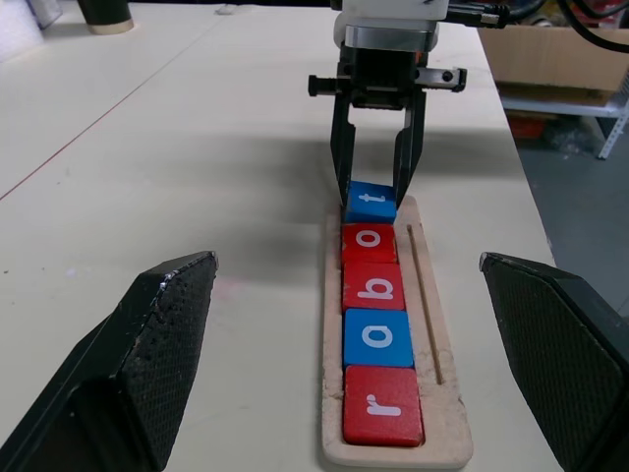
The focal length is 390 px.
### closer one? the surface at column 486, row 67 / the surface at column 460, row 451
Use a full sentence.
Of the surface at column 486, row 67 and the surface at column 460, row 451, nearest the camera position is the surface at column 460, row 451.

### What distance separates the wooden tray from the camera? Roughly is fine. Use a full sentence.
The photo places the wooden tray at a depth of 21 cm.

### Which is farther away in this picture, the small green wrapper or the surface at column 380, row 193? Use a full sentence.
I don't see a small green wrapper.

